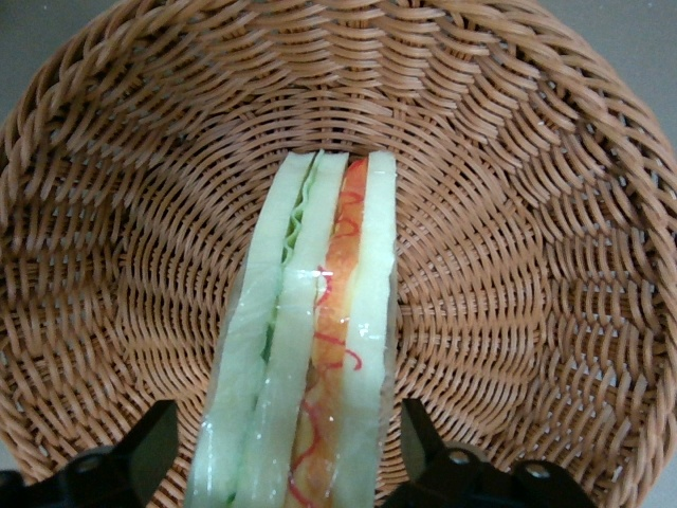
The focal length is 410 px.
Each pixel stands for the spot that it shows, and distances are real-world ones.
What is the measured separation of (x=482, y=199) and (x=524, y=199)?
0.061ft

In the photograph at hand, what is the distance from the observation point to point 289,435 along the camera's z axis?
4.26 inches

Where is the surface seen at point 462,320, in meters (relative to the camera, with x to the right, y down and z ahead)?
(0.057, 0.029, 0.194)

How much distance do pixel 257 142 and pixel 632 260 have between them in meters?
0.162

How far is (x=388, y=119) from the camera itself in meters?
0.181

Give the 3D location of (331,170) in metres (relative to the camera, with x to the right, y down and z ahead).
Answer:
(-0.004, -0.035, 0.164)

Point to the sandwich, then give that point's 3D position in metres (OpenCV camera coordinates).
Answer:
(308, 349), at (-0.010, 0.026, 0.119)

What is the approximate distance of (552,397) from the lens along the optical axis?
19.5 centimetres

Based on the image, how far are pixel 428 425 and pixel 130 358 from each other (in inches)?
6.45

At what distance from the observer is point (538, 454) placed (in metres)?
0.194

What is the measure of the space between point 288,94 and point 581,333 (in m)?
0.169

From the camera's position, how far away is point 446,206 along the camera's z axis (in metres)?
0.186

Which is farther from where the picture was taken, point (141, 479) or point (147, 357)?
point (147, 357)

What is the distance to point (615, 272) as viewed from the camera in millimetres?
163

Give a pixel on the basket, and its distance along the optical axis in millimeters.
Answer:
[530, 265], 190 millimeters

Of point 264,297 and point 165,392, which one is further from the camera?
point 165,392

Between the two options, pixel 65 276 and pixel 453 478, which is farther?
pixel 65 276

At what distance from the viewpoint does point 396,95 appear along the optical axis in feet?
0.588

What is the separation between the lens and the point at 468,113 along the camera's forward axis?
171 mm
